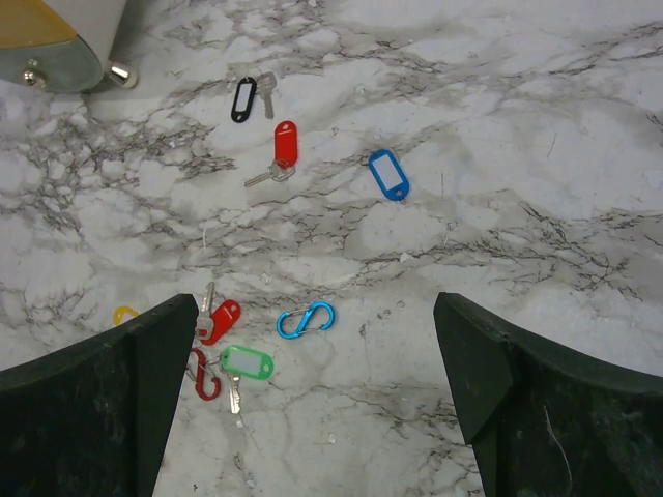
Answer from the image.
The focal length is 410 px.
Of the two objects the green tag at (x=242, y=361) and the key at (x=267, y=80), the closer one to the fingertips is the green tag.
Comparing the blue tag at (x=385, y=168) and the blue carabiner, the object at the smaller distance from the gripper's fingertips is the blue carabiner.
